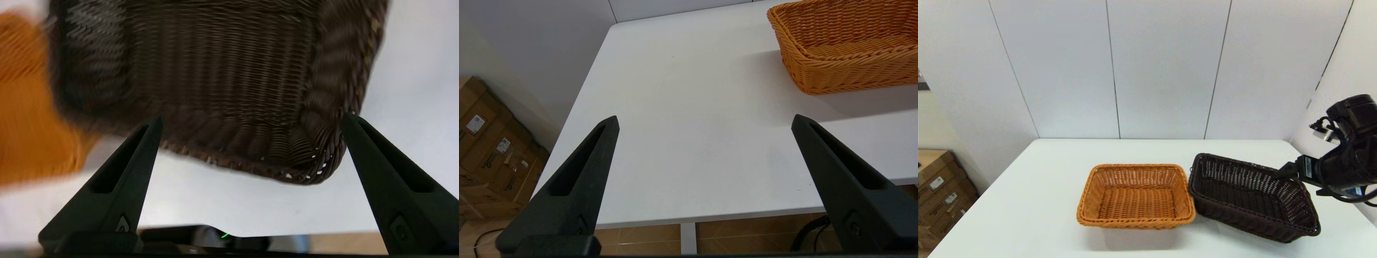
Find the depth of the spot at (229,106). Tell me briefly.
The camera sees the spot at (229,106) at a depth of 29.9 centimetres.
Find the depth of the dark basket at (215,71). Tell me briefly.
The camera sees the dark basket at (215,71) at a depth of 29.5 centimetres.
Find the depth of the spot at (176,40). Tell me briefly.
The camera sees the spot at (176,40) at a depth of 29.6 centimetres.
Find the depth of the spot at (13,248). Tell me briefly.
The camera sees the spot at (13,248) at a depth of 46.2 centimetres.
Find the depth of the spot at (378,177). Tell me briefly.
The camera sees the spot at (378,177) at a depth of 9.1 centimetres.
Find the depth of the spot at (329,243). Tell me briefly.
The camera sees the spot at (329,243) at a depth of 31.8 centimetres.
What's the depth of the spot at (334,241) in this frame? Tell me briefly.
Measured from the camera, the spot at (334,241) is 31.6 centimetres away.
